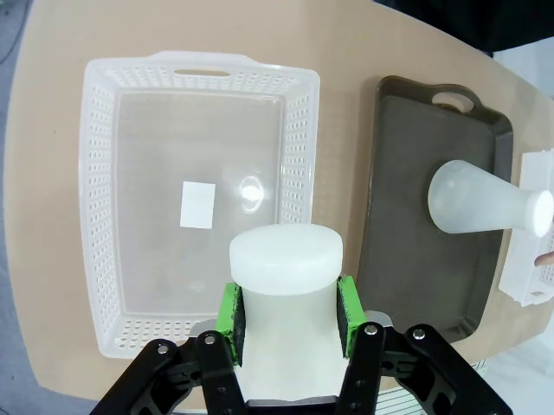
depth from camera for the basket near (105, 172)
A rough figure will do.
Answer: 29 centimetres
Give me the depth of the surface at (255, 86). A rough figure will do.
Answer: 31 centimetres
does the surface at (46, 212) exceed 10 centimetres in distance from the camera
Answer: yes
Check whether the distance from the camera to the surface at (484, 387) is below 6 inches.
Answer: yes
